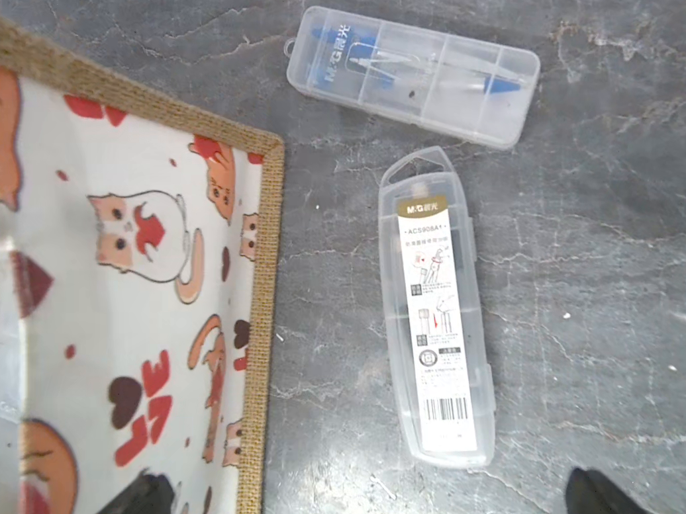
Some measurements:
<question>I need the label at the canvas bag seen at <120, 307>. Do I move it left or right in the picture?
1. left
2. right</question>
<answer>1</answer>
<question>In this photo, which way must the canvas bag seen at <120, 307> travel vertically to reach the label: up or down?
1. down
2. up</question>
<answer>1</answer>
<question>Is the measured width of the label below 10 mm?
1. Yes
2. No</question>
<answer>2</answer>
